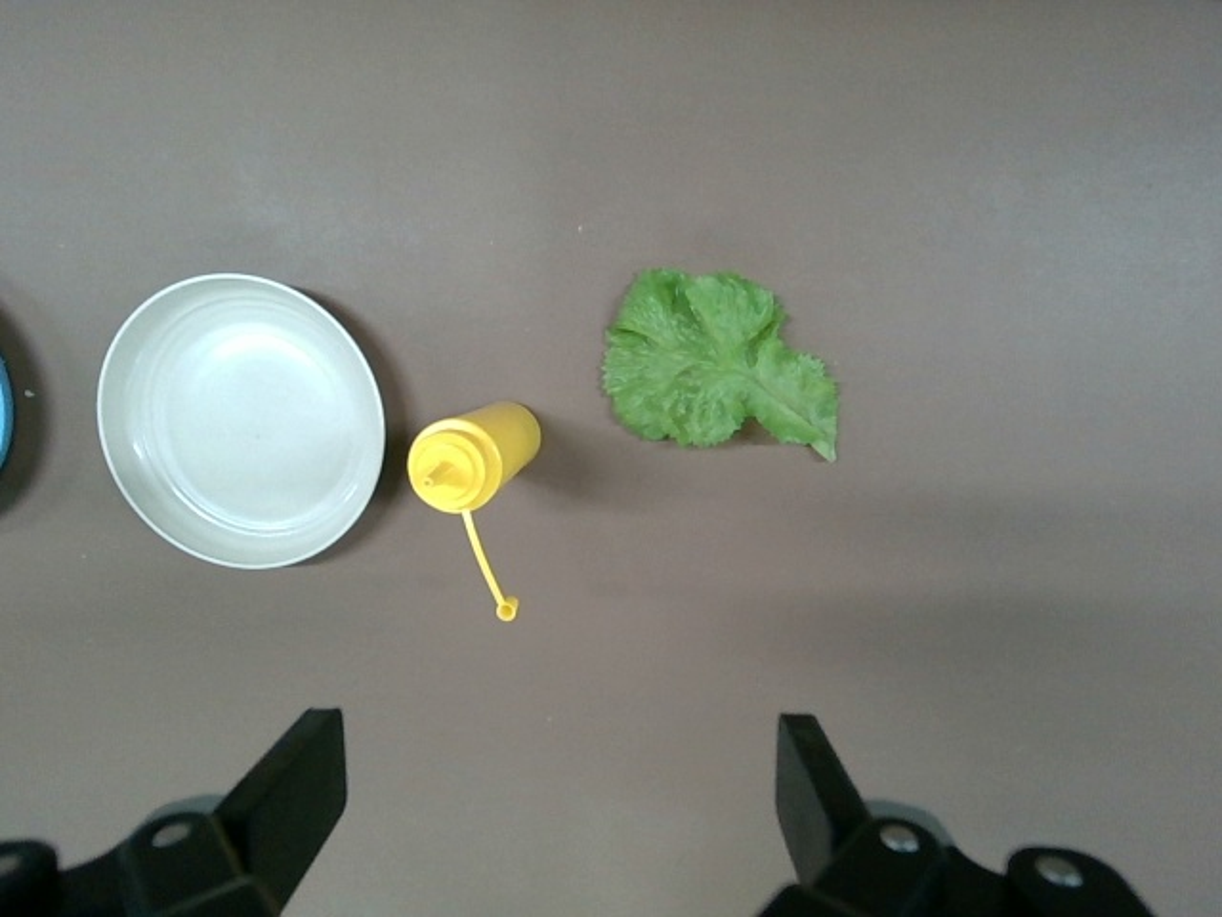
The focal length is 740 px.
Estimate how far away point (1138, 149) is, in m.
0.45
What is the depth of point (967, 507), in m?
0.49
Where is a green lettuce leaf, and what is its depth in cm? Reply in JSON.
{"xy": [697, 362], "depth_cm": 47.7}
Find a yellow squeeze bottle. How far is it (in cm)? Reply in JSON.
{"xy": [464, 457], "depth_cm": 35.5}
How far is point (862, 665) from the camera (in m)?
0.52
